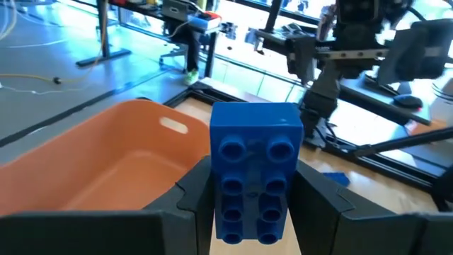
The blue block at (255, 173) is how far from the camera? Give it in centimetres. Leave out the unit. 8.8
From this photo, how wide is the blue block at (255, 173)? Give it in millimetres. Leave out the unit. 31
